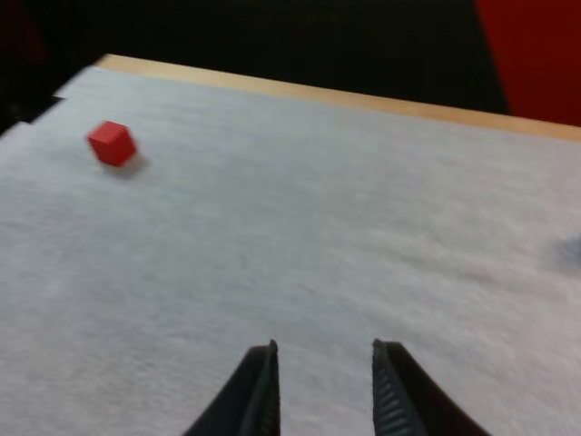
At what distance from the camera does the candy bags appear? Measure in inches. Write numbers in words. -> not found
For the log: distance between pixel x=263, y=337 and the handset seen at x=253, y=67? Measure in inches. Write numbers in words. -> not visible
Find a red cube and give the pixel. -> x=113, y=142
